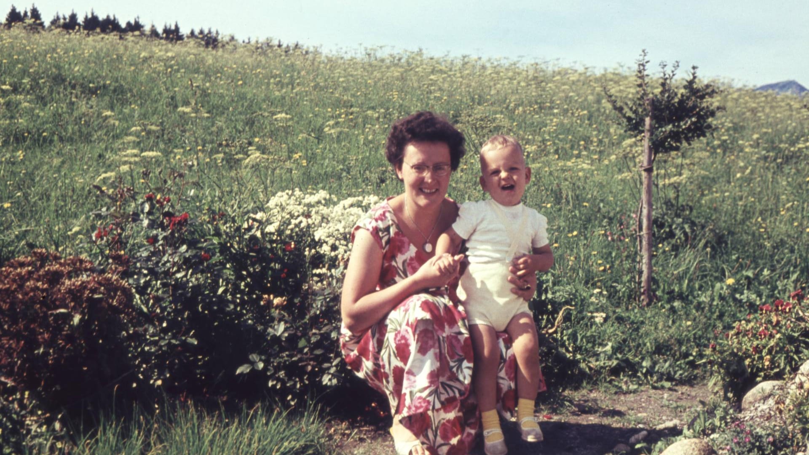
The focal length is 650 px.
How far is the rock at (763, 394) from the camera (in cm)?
334.6
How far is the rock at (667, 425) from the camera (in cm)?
340.6
